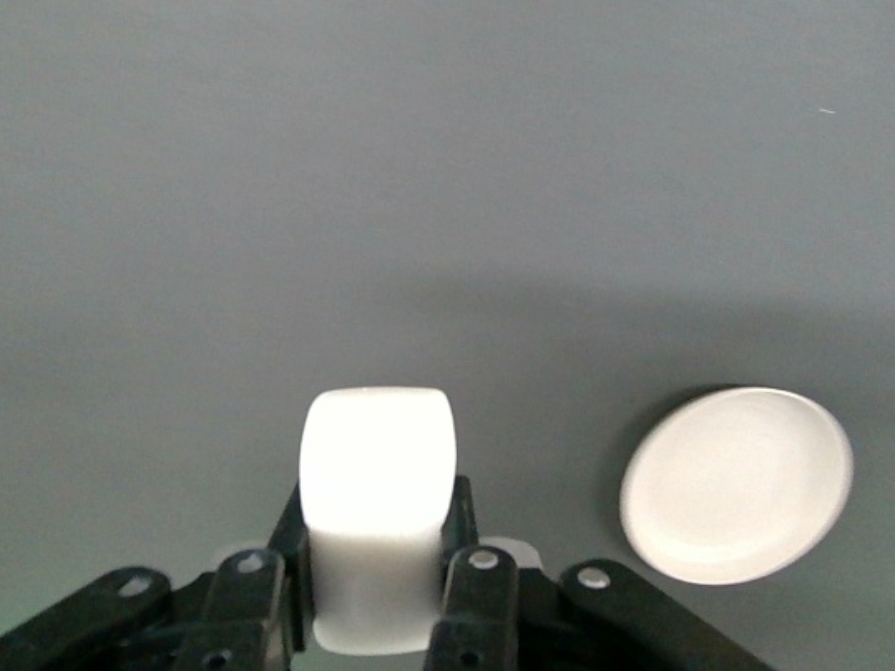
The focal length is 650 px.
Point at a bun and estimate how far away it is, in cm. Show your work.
Position in the image: (374, 512)
Opposite edges: (375, 387), (380, 655)
Size in the image = sqrt((380 - 375)**2 + (655 - 387)**2) = 268 px
Real size ~ 6.2 cm
Distance from the camera = focal length * real size / size in the image = 650 * 6.2 / 268 = 15.0 cm
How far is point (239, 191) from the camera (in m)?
0.47
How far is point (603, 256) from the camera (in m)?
0.50
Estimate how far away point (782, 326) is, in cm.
53.1
